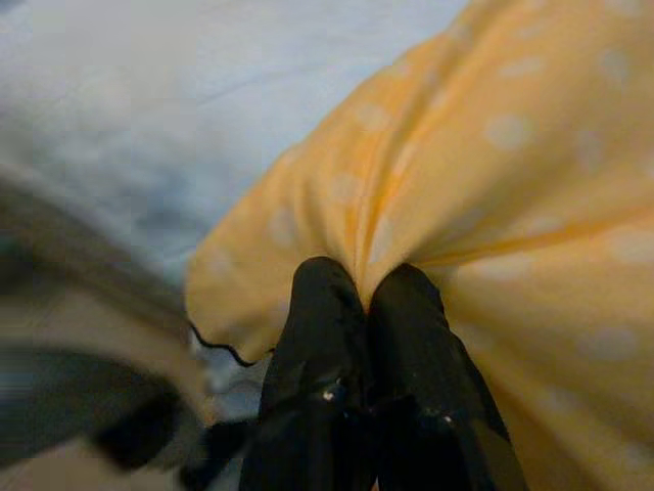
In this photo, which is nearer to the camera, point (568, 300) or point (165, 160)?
point (568, 300)

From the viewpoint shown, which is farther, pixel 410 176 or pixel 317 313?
pixel 410 176

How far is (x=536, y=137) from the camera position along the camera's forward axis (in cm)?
9.4

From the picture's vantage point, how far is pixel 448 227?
0.284 feet

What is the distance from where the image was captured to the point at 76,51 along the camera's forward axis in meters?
0.375

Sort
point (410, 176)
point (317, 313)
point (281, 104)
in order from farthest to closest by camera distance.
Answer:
1. point (281, 104)
2. point (410, 176)
3. point (317, 313)

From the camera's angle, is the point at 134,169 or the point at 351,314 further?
the point at 134,169

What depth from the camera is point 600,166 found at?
0.319 feet

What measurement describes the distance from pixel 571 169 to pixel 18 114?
472 millimetres

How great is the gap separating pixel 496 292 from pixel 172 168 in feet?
0.904

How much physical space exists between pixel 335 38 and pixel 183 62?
124 millimetres

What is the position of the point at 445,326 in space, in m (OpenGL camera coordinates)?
(0.020, -0.015, -0.071)

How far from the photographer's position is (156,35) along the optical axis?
358 mm

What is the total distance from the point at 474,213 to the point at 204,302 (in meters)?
0.091

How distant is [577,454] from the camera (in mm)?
88

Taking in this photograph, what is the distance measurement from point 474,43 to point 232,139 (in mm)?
203

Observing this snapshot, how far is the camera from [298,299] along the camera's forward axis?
77 mm

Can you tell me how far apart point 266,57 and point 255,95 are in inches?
1.46

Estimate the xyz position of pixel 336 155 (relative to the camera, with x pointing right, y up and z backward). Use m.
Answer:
(0.002, 0.022, -0.108)

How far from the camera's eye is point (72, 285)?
935mm

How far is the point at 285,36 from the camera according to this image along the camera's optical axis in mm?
315

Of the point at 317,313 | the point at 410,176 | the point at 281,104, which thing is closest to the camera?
the point at 317,313

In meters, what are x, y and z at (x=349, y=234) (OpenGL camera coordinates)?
(0.005, 0.001, -0.088)
